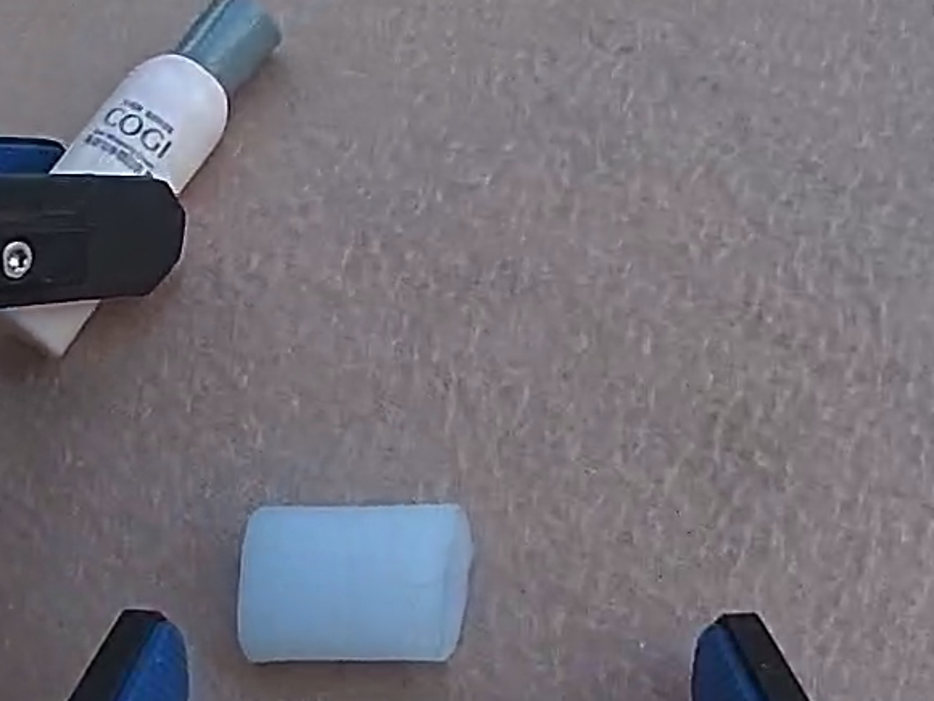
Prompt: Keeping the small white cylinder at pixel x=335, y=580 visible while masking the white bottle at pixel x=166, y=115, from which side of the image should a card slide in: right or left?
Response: left

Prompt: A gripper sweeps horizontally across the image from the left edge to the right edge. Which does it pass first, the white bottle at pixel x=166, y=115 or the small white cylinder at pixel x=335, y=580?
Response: the white bottle

